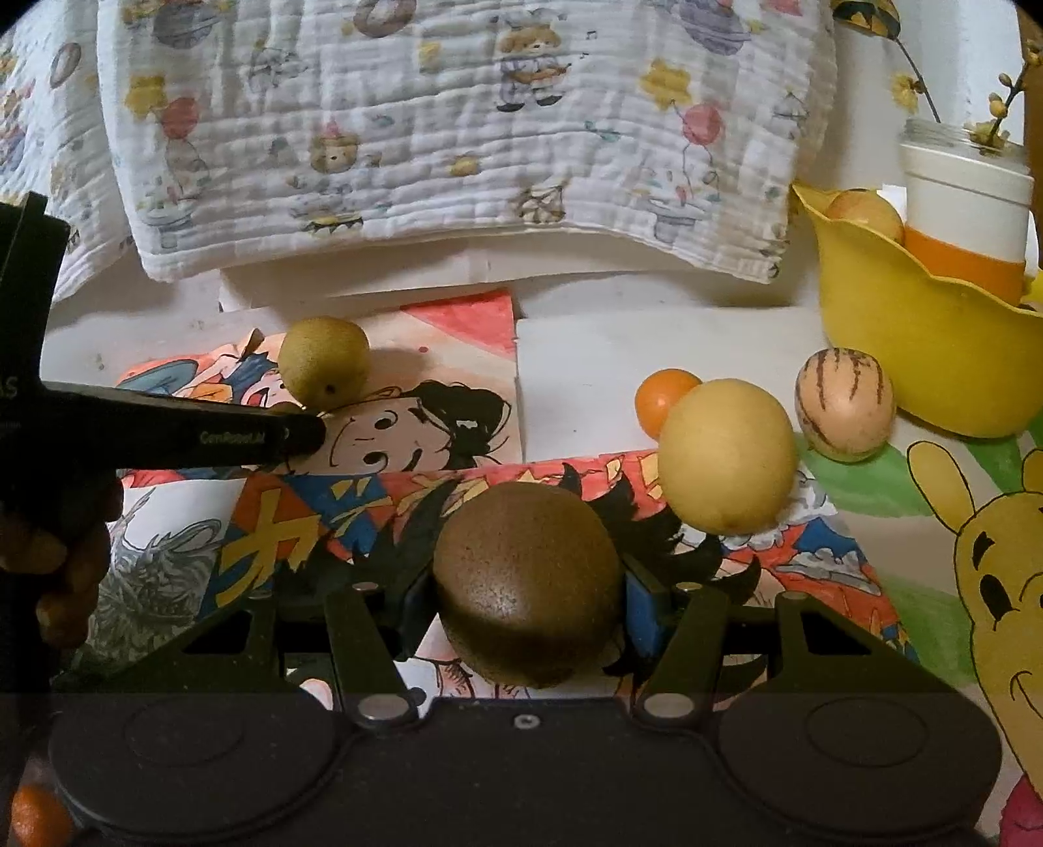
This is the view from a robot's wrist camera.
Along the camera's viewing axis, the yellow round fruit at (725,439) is 159 mm out.
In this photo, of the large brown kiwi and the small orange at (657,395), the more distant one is the small orange.
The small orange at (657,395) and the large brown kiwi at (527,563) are 130 mm apart.
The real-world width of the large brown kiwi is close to 46 mm.
